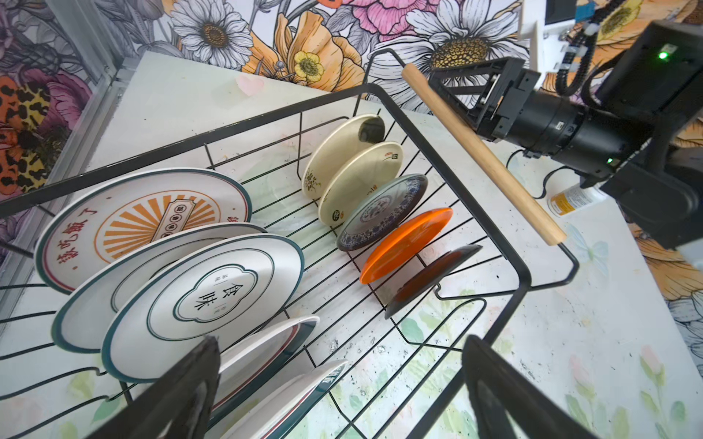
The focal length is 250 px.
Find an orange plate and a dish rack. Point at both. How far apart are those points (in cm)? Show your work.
Orange plate: at (396, 240), depth ≈ 28.0 cm
Dish rack: at (352, 323), depth ≈ 35.6 cm
Difference in the image plane ≈ 13.0 cm
Depth difference = 35.6 - 28.0 = 7.6 cm
Distance = √(difference in the image plane² + depth difference²) = √(13.0² + 7.6²) = 15.1 cm
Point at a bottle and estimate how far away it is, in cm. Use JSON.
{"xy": [575, 198], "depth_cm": 51.0}
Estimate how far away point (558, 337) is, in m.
0.432
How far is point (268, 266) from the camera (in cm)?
26.4
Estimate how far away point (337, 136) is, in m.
0.314
